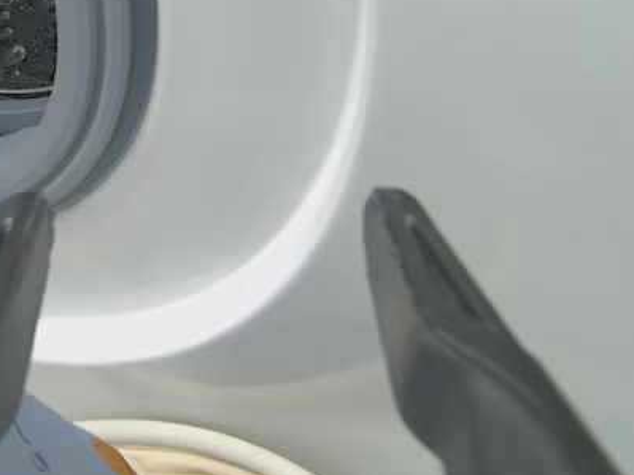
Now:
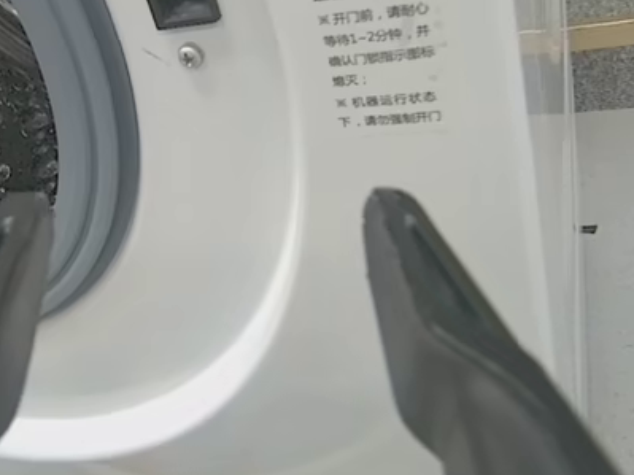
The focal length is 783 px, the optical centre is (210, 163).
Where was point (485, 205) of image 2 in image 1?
[632, 44]
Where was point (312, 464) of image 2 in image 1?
[371, 374]
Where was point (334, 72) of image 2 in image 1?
out of view
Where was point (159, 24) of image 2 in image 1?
out of view
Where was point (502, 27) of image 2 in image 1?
out of view
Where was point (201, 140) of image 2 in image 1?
out of view
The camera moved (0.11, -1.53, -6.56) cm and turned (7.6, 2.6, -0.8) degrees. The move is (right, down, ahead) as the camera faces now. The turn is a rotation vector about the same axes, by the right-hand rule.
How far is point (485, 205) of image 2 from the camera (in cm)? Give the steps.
Match in image 1: (632, 44)
Lens distortion: small
Corrected for the turn = (632, 44) rotated by (-7.6, -2.6, 0.8) degrees = (584, 156)
Disparity in x = 584 - 485 = 99 px
Pixels from centre = 584 - 210 = 374 px
Depth = (focal length * move right - pixels from centre * move ahead) / disparity = (783 * 0.11 - 374 * (-6.56)) / 99 = (86.13 - (-2453.44)) / 99 = 2539.57 / 99 = 25.7 cm
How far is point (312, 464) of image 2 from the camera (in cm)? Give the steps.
Match in image 1: (371, 374)
Lens distortion: small
Corrected for the turn = (371, 374) rotated by (-7.6, -2.6, 0.8) degrees = (337, 490)
Disparity in y = 490 - 464 = 26 px
Pixels from centre = 490 - 163 = 327 px
Depth = (focal length * move down - pixels from centre * move ahead) / disparity = (783 * (-1.53) - 327 * (-6.56)) / 26 = (-1197.99 - (-2145.12)) / 26 = 947.13 / 26 = 36.4 cm
